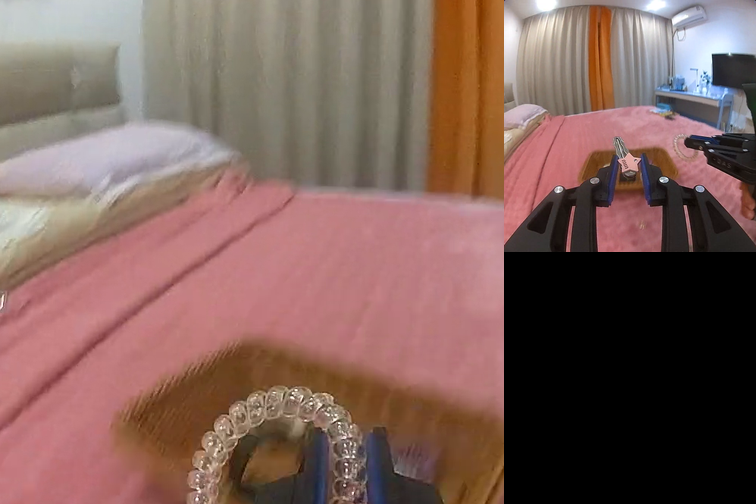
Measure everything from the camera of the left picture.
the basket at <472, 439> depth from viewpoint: 30.8 centimetres
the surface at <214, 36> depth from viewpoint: 210.2 centimetres
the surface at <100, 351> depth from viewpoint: 58.8 centimetres
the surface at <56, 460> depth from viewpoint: 39.1 centimetres
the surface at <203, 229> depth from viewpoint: 107.3 centimetres
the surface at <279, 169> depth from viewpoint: 215.0 centimetres
